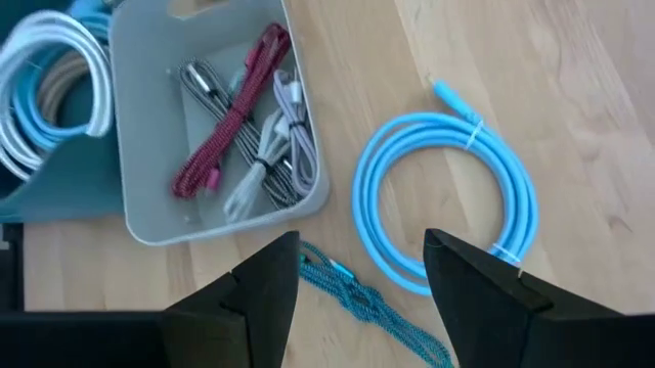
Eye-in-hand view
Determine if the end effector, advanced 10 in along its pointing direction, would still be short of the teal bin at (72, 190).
Nope.
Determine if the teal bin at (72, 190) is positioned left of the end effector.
Yep.
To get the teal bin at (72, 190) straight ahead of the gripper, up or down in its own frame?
Down.
